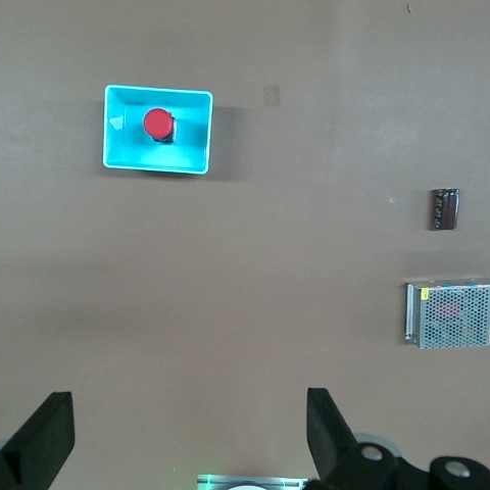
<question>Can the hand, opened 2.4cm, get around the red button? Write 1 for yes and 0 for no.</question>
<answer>0</answer>
